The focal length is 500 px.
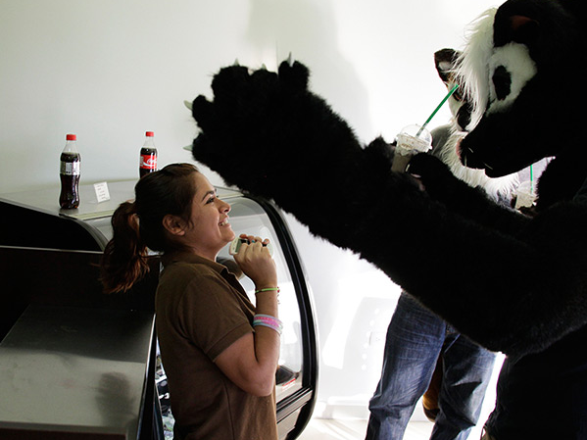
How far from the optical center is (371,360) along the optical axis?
8.90 ft

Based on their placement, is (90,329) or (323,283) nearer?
(90,329)

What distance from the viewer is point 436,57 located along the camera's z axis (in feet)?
6.54

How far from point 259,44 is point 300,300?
116 cm

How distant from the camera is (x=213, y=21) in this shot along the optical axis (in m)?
2.14

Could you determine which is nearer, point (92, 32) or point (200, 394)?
point (200, 394)

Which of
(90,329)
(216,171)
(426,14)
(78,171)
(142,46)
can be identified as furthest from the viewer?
(426,14)

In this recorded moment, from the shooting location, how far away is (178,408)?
40.7 inches

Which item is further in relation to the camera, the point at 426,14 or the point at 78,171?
the point at 426,14

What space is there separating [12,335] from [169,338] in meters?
0.35

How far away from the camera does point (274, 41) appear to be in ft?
7.47

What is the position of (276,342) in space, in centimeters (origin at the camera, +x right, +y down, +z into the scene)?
(-3, 25, 102)

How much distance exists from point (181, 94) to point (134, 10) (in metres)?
0.37

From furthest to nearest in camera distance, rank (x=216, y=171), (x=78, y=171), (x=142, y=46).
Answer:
(x=142, y=46), (x=78, y=171), (x=216, y=171)

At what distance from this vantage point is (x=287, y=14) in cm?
226

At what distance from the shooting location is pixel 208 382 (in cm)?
101

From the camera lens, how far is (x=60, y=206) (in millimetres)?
1519

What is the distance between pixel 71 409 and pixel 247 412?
14.5 inches

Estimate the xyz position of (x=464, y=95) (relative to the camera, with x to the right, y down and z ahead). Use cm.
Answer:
(35, -25, 100)

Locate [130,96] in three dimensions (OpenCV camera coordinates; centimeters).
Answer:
(-67, -51, 206)

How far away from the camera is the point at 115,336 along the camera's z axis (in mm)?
1144

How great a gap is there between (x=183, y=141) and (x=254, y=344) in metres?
1.36

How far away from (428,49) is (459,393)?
163 cm
